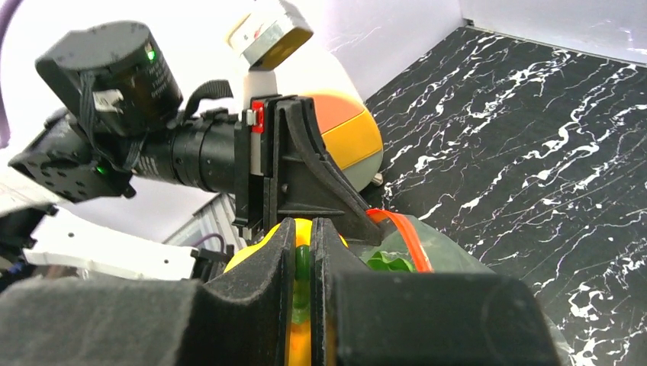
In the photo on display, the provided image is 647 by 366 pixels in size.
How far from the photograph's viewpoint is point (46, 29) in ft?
1.74

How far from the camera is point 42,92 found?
22.43 inches

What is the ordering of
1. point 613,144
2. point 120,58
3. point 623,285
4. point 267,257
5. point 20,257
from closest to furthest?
point 267,257
point 120,58
point 623,285
point 20,257
point 613,144

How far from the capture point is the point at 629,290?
366mm

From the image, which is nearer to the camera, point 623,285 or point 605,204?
point 623,285

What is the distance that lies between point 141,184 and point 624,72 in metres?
0.93

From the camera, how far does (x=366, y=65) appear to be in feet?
2.59

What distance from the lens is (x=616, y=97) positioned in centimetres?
51.1

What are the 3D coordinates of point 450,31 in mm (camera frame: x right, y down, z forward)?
(321, -393, 833)

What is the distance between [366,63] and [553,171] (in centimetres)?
46.9

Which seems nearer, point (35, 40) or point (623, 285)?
point (623, 285)

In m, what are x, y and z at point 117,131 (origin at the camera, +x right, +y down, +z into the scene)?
(-0.143, -0.038, 0.228)

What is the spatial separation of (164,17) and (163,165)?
458 millimetres

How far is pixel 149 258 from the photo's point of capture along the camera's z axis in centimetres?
45.7

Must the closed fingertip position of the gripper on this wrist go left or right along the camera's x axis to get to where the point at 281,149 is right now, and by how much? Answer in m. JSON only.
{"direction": "left", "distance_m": 0.020}

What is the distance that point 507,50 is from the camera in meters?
0.68

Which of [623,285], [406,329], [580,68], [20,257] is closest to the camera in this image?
[406,329]

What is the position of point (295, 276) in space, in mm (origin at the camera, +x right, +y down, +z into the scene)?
(-10, 33, 122)

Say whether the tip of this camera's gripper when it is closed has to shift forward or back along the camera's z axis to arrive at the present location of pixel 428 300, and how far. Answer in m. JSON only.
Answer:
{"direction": "back", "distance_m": 0.116}

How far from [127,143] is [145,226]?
61.7 centimetres

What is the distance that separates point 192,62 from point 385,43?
0.44 m

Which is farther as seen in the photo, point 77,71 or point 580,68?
point 580,68

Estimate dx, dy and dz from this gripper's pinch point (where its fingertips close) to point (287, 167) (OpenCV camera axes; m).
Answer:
(-0.017, -0.031, 0.083)

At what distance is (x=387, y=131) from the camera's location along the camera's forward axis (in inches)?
27.36

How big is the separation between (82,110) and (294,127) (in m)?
0.14

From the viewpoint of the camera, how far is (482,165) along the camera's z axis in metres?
0.55

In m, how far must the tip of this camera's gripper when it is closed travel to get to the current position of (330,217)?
0.09
